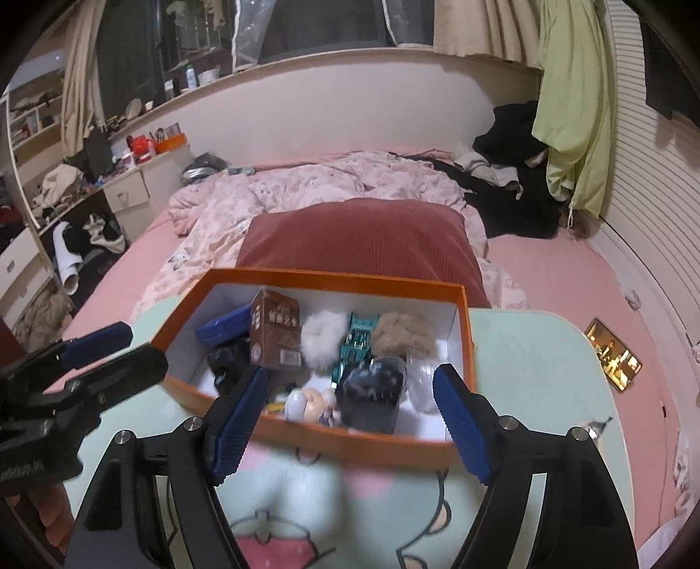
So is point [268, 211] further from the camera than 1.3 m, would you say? No
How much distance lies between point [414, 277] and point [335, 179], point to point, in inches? Looks like 26.8 in.
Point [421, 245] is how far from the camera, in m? Somewhere near 0.300 m.
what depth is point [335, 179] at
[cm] About 84.2 cm from the camera.
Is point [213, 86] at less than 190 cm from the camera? Yes
